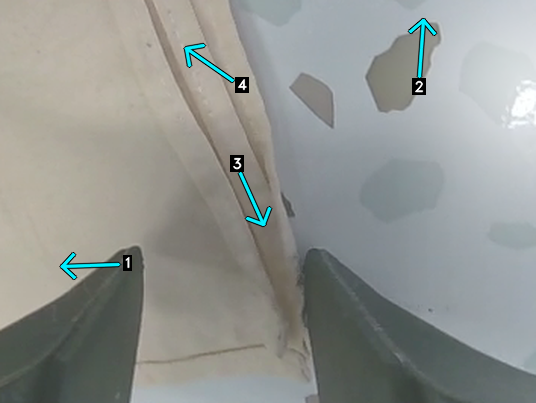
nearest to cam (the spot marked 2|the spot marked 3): The spot marked 2
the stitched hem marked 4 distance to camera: 13.2 cm
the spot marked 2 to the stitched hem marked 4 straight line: 5.1 cm
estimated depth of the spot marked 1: 16.8 cm
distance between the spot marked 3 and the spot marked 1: 6.2 cm
